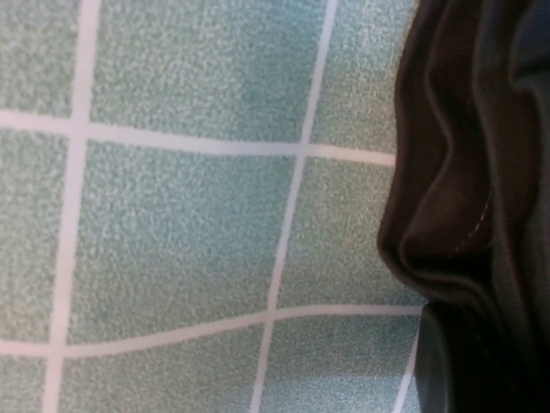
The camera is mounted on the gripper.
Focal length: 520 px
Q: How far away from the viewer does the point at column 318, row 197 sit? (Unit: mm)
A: 114 mm
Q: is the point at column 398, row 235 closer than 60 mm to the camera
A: no
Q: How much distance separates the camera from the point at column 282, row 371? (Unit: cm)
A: 12.5 cm
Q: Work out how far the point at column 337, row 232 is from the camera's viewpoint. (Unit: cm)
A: 11.8 cm
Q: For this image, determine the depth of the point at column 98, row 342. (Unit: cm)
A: 10.4 cm
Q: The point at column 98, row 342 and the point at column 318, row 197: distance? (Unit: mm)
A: 55 mm
